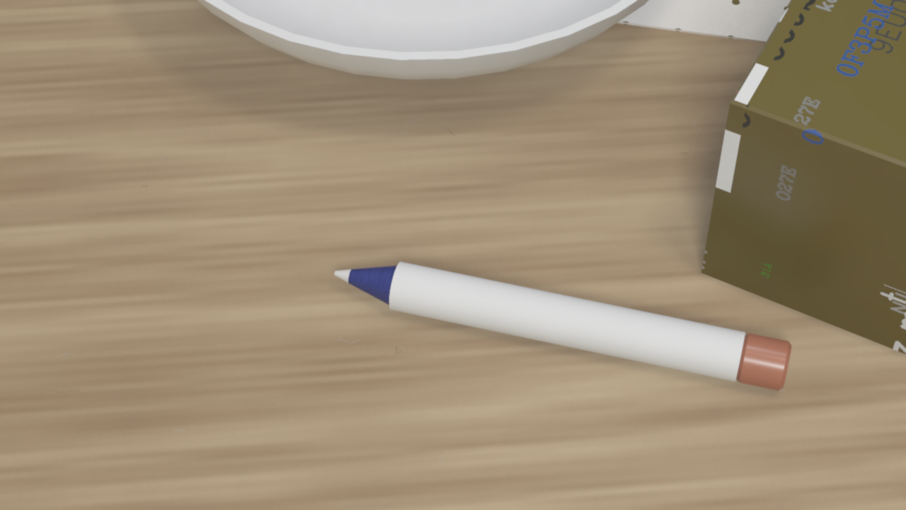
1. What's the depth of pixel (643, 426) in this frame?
46.5 centimetres, roughly.
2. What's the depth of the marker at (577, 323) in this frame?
47.0 centimetres, roughly.
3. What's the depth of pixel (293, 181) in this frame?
51.9 centimetres, roughly.
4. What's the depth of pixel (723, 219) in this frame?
47.3 centimetres, roughly.
